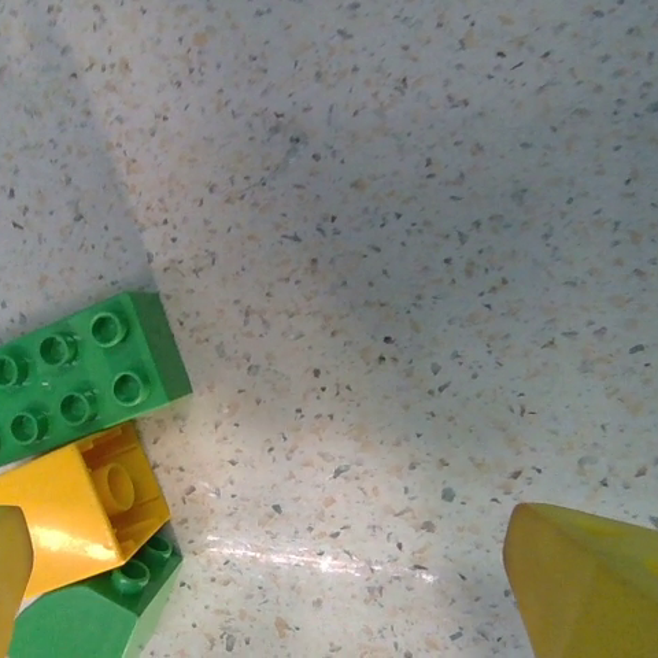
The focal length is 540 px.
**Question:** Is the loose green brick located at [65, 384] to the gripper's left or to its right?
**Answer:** left

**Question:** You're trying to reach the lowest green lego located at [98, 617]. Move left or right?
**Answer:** left

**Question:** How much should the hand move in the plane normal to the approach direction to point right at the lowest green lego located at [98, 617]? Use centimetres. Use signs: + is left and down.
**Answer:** (4.0, 4.7)

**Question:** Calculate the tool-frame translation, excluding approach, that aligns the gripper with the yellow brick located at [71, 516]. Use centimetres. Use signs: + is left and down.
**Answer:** (4.7, 2.5)

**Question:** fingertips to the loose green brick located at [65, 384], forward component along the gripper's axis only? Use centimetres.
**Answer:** 5.4

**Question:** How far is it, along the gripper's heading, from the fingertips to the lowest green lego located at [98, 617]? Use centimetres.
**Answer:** 1.7

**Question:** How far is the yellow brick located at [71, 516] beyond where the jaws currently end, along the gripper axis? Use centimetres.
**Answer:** 2.9

